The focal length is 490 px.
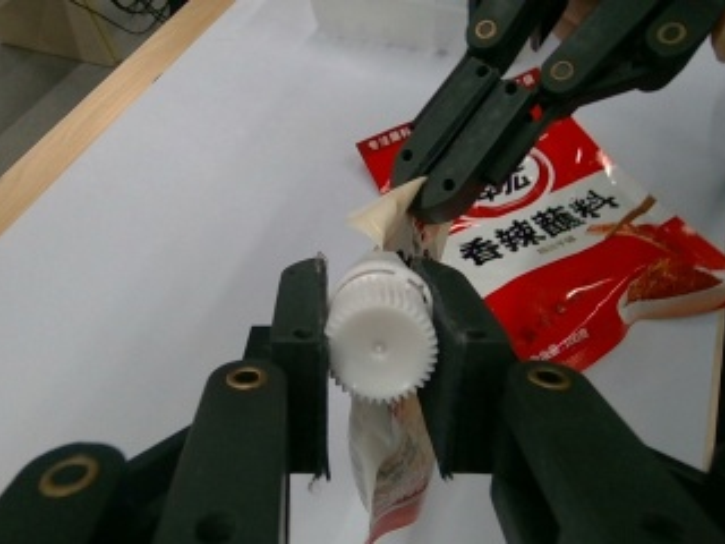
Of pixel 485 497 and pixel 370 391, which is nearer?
pixel 370 391

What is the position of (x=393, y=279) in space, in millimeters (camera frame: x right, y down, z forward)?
(5, 1, 92)

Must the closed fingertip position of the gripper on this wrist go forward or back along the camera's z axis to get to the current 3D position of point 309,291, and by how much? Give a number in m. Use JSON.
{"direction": "back", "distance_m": 0.020}

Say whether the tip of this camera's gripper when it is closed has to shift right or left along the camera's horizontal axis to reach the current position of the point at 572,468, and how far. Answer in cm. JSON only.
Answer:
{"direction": "right", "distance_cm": 2.4}

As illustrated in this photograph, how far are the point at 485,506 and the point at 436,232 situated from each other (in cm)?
17.3

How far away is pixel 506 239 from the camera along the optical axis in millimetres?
338

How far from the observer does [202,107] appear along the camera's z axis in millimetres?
447

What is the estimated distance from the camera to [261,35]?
507mm

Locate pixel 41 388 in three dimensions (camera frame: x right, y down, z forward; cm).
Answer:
(-20.9, 7.6, 30.1)

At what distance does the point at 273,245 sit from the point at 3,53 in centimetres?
196.3

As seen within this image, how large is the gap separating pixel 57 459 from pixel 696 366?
0.32m

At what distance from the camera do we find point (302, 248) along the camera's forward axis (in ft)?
1.15

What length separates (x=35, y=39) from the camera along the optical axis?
1593mm

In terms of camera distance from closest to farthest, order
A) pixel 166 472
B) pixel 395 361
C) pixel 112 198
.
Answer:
pixel 166 472, pixel 395 361, pixel 112 198

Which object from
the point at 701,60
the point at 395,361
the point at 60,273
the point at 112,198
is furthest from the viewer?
the point at 701,60

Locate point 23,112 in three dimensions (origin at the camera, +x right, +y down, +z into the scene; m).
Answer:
(-1.077, -0.509, 1.462)

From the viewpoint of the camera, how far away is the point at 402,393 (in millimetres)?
90

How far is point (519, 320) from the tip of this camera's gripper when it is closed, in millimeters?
202

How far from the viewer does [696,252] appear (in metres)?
0.31

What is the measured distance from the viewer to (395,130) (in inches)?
15.17

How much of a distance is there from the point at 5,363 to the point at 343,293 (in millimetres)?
331

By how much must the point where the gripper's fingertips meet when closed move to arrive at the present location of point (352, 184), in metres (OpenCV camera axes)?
(-0.008, -0.075, 0.267)

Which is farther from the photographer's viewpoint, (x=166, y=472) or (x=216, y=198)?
(x=216, y=198)

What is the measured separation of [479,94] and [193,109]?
387mm

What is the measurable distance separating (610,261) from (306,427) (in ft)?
0.91

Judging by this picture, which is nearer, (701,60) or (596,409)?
(596,409)

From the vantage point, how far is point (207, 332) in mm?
318
